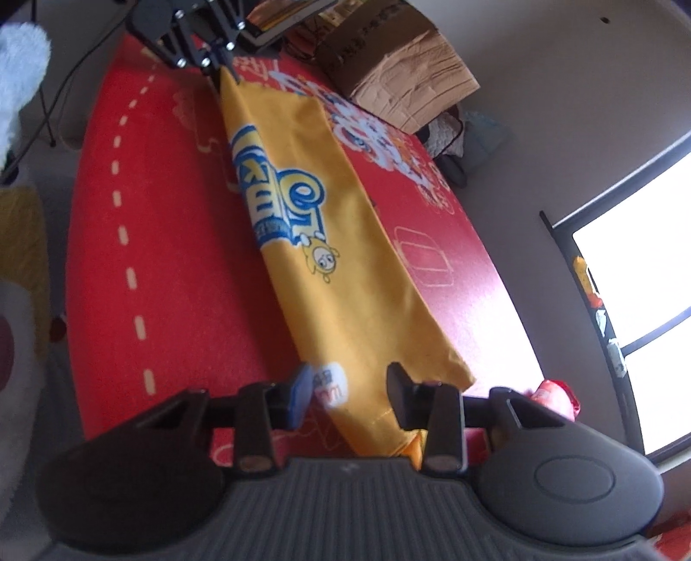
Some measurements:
**Question:** is the spot at column 398, row 375 closer than 1.8 in to the camera
True or false?
**Answer:** False

**Question:** is the spot at column 80, row 278 closer than 2.3 in to the camera
True or false?
**Answer:** False

**Question:** is the spot at column 169, row 390 closer than 7 in to the camera
True or false?
**Answer:** True

**Question:** is the spot at column 566, row 155 closer than 80 in to the camera
True or false?
**Answer:** True

**Question:** is the spot at column 223, row 123 closer than 6.2 in to the camera
True or false?
**Answer:** False

**Question:** is the spot at column 342, row 310 closer than 20 in to the camera
True or false?
**Answer:** True

**Question:** What's the camera's distance to the spot at column 590, row 316 in inches? Digits only.
**Answer:** 46

**Question:** Calculate the distance from the spot at column 590, row 316 to the spot at column 169, row 390. Give it in inches. Digits only.
**Answer:** 63

